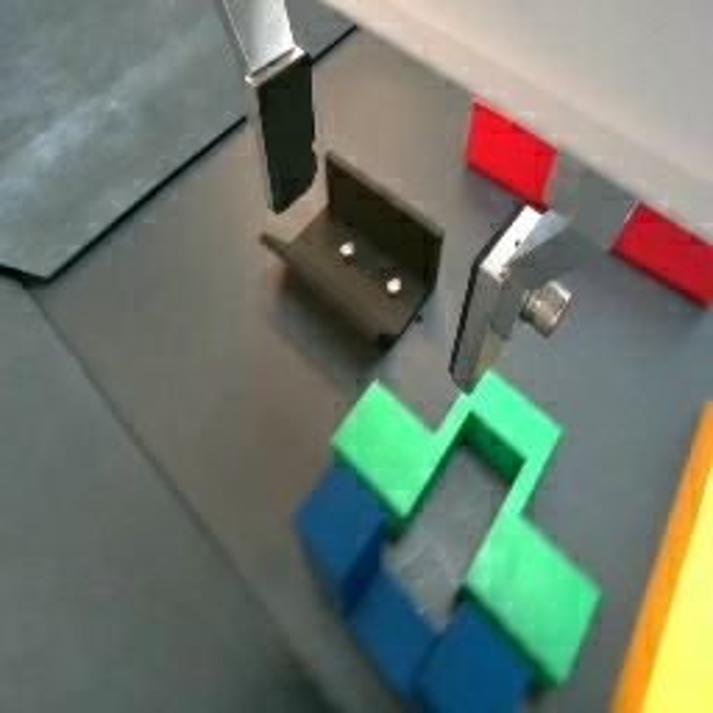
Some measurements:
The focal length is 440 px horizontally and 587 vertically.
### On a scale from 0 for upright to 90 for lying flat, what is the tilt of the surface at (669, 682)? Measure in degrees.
About 85 deg.

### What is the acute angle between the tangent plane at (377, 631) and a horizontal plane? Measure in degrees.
About 2 deg.

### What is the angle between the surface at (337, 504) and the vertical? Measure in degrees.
About 90 deg.

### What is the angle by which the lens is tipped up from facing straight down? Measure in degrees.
About 34 deg.

